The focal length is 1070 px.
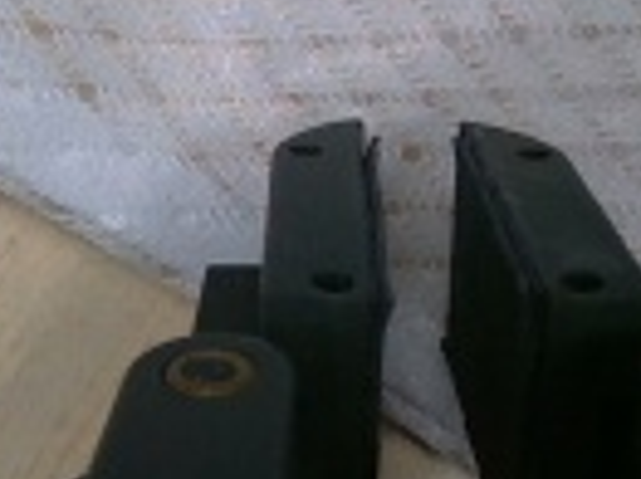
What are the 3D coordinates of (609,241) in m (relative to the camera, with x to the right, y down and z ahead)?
(0.022, 0.000, 0.079)

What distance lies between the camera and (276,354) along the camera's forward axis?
71mm

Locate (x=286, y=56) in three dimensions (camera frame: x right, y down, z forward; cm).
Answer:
(-0.4, -1.9, 11.2)

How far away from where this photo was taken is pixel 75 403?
0.355ft

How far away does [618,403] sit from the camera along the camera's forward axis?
0.074 meters

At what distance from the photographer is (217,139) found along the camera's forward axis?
0.363 ft

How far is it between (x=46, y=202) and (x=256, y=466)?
5.4 centimetres

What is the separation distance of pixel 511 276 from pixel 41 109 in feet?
0.179

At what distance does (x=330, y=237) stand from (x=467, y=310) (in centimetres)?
1.7

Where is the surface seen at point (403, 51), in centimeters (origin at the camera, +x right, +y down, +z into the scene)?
(0.9, -2.0, 11.4)

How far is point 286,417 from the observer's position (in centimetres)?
6.6

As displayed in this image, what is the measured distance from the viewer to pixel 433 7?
115 mm

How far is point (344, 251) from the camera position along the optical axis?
80 mm

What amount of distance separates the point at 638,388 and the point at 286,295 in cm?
2.5

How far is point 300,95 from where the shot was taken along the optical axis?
112mm

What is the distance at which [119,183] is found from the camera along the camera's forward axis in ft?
0.357
